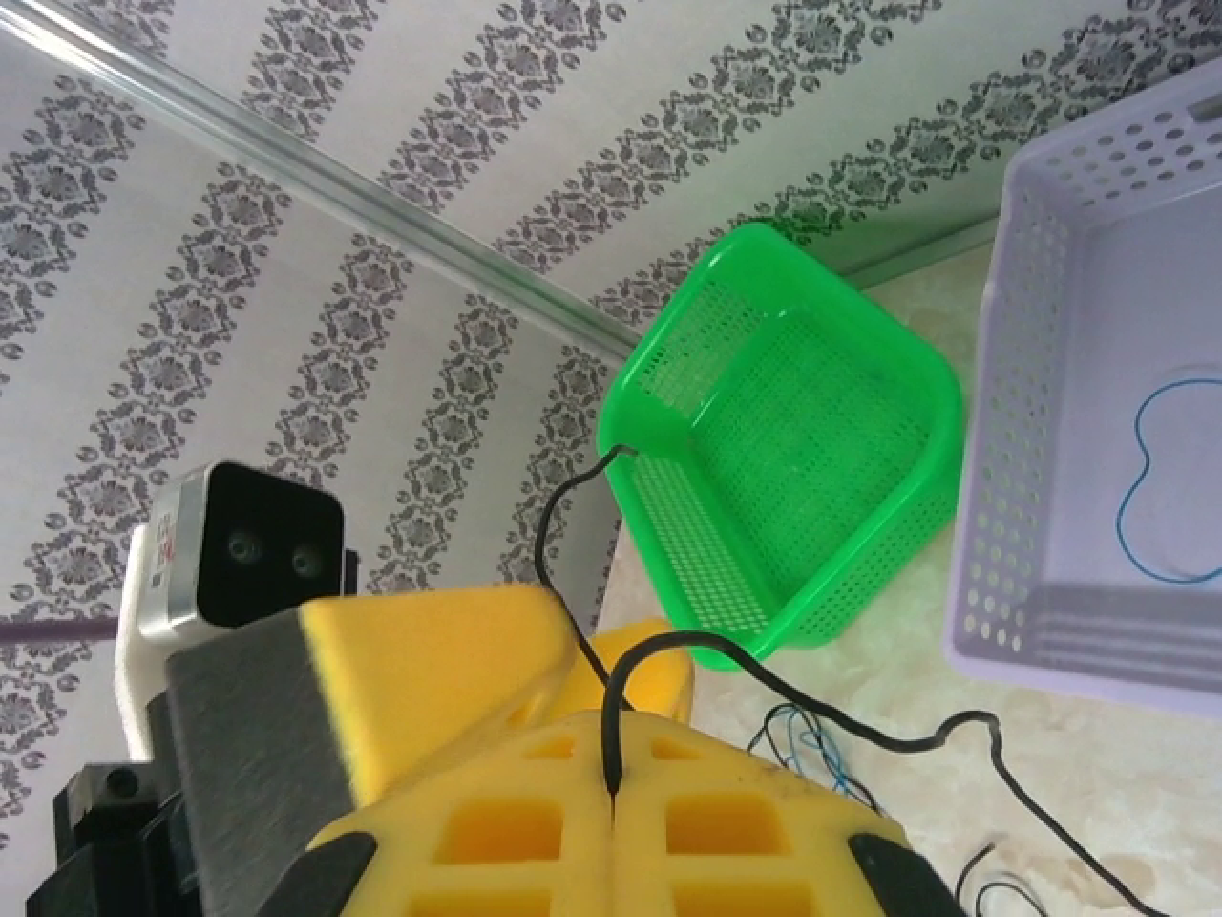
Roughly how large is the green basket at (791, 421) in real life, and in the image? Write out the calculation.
Real span ≈ 26.5 cm
Edge pixels: (662, 605), (882, 312)
Span in pixels = √((882 − 662)² + (605 − 312)²) = 366 px
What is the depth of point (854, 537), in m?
0.456
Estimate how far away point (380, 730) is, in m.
0.100
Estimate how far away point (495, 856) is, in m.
0.071
